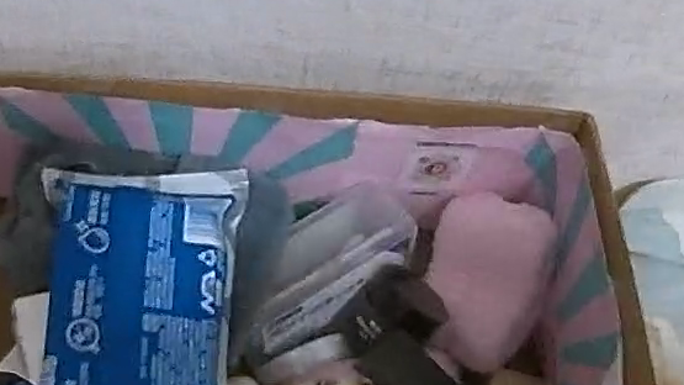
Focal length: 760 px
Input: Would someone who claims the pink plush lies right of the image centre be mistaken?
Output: No
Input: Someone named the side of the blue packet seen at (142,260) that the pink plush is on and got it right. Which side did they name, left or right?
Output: Right
